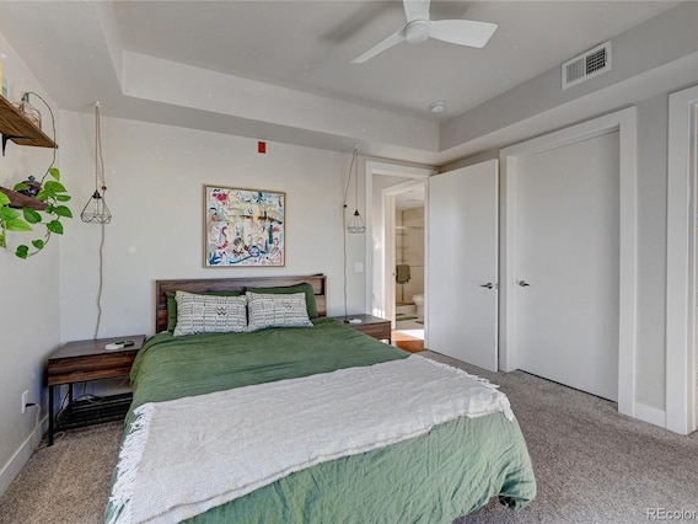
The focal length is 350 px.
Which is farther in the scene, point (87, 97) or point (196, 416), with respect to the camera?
point (87, 97)

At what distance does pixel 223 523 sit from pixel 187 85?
8.90ft

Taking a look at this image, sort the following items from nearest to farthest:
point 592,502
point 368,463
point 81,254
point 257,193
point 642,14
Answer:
1. point 368,463
2. point 592,502
3. point 642,14
4. point 81,254
5. point 257,193

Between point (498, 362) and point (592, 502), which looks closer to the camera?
point (592, 502)

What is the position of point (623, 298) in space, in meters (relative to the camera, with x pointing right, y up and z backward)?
(2.01, -0.27, -2.70)

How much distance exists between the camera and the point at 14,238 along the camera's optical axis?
189cm

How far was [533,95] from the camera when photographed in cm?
285

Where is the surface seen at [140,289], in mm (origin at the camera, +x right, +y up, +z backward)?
(-1704, -226, -2815)

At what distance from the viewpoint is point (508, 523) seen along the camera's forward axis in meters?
1.61

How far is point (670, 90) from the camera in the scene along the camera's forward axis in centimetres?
241

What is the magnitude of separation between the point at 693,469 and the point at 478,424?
1.56 meters

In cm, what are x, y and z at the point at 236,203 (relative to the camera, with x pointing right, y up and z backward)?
(-101, 52, -313)

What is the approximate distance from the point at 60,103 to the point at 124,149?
1.55ft

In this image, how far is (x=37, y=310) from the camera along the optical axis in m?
2.17

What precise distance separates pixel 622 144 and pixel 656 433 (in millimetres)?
1984

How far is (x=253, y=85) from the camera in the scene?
282 centimetres

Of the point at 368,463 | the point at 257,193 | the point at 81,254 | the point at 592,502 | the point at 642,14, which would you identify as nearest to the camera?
the point at 368,463

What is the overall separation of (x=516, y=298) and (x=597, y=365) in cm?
85

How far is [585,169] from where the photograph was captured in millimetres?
3031

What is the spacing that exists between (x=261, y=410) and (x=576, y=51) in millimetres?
2999

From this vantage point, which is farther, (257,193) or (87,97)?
(257,193)

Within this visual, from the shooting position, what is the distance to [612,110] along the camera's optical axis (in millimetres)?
2726

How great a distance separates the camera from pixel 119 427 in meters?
2.37
